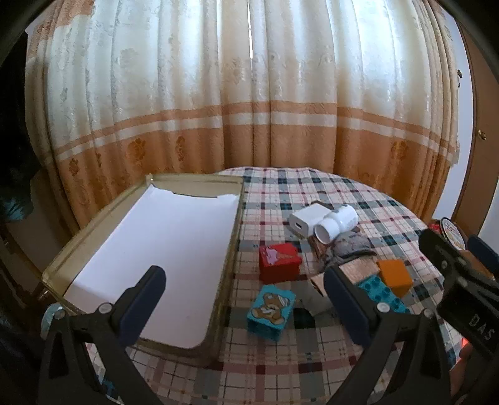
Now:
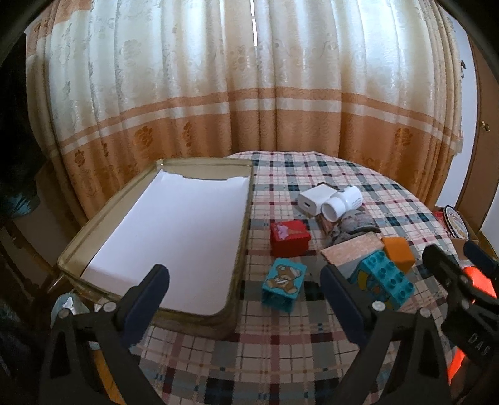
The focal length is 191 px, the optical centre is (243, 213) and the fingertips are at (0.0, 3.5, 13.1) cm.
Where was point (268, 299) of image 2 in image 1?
[253, 328]
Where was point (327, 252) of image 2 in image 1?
[318, 279]
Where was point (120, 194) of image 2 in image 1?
[109, 209]
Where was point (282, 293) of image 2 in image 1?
[268, 323]
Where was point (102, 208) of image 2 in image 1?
[89, 223]
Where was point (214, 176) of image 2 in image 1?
[204, 193]
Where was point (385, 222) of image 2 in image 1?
[381, 241]
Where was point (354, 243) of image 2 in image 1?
[348, 268]
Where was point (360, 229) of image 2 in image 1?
[354, 252]
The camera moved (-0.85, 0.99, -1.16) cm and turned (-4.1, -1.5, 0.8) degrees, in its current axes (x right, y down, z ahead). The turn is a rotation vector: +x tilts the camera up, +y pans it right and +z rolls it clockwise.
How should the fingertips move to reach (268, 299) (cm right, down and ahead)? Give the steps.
Match in image 1: (253, 328)
Lens distortion: too large to triangulate
Depth by eye ≈ 16.1 cm
Right of the camera ≈ 2.2 cm
Down from the camera ≈ 7.9 cm
From the fingertips = (right, down, depth) - fingertips = (2.2, 7.9, 16.1) - (0.0, 3.5, 13.1) = (2.2, 4.4, 3.0) cm
Between the fingers? no
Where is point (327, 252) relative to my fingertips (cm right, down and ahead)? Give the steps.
Match in image 1: (318, 279)
Lens distortion: too large to triangulate
Depth by eye ≈ 16.5 cm
Right of the camera ≈ 7.8 cm
Down from the camera ≈ 3.7 cm
From the fingertips = (right, down, depth) - fingertips = (7.8, 3.7, 16.5) - (0.0, 3.5, 13.1) = (7.8, 0.2, 3.4) cm
Between the fingers? no
